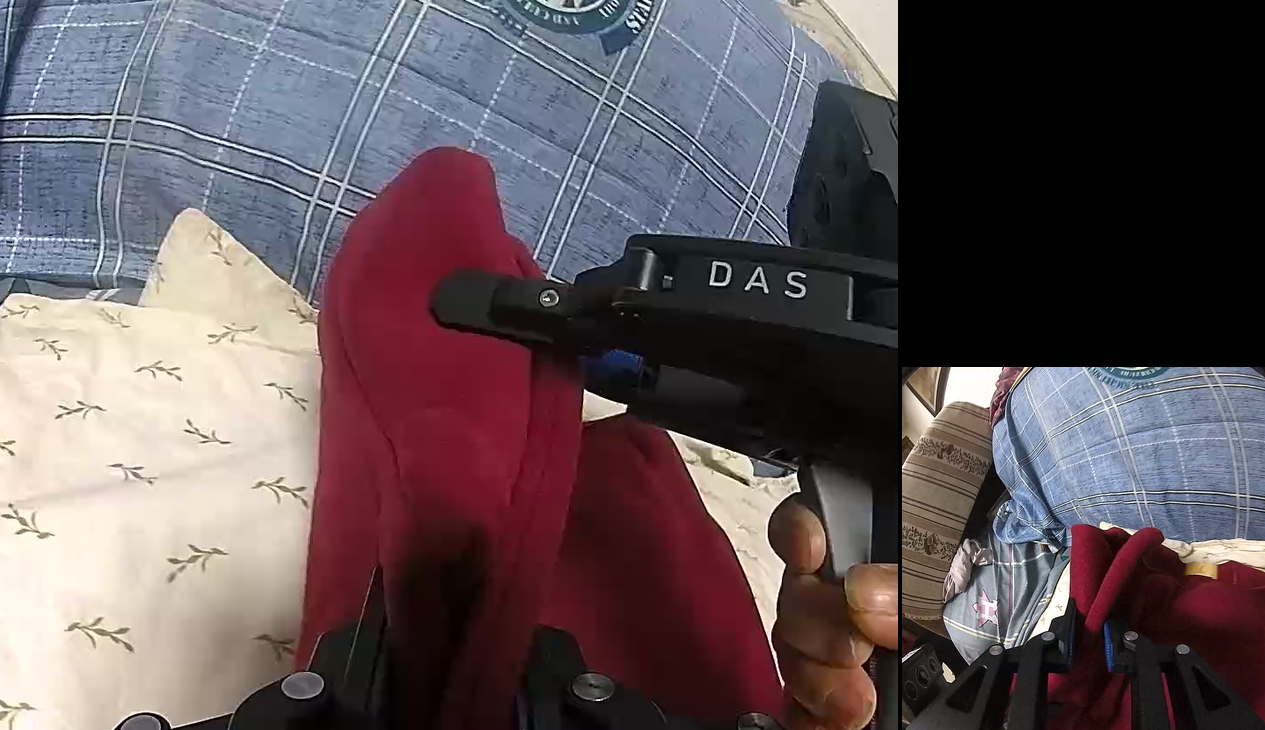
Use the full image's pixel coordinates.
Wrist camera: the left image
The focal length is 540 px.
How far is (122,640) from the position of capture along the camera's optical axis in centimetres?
14.7

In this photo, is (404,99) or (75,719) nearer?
(75,719)

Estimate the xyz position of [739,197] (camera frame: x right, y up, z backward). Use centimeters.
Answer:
(24.2, 14.8, -39.6)

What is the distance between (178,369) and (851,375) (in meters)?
0.286

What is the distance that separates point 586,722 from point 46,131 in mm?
402

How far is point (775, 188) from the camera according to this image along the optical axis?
1.309 ft

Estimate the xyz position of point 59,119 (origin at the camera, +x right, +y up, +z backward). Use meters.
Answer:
(-0.248, 0.170, -0.258)

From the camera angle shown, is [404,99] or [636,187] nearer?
[404,99]

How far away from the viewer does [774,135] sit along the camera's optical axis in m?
0.382

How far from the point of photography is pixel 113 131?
272 mm

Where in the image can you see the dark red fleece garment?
(440, 441)

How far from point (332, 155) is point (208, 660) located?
285 millimetres

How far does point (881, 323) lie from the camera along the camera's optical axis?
2.94 inches

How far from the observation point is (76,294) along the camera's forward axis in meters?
0.285

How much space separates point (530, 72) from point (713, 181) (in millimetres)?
173

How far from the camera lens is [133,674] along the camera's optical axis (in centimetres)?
13.9

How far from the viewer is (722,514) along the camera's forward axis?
0.403 m
